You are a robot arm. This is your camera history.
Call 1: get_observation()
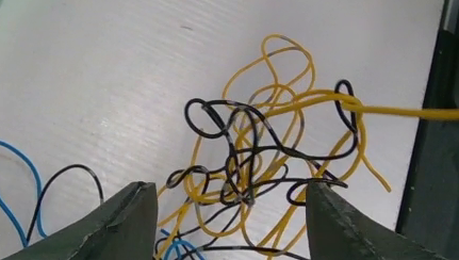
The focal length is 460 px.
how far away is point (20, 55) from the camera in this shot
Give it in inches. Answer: 9.4
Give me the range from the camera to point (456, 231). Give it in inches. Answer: 11.9
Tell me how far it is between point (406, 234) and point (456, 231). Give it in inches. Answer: 1.6
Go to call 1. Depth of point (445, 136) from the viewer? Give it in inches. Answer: 12.5
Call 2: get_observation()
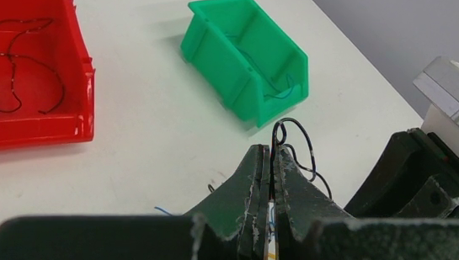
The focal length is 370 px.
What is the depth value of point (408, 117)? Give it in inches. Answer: 27.1
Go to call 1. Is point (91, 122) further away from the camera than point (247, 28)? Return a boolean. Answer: False
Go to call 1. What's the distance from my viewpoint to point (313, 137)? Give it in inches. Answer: 11.2
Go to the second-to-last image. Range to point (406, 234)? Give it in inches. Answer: 11.4
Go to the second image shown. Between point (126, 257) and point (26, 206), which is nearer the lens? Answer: point (126, 257)
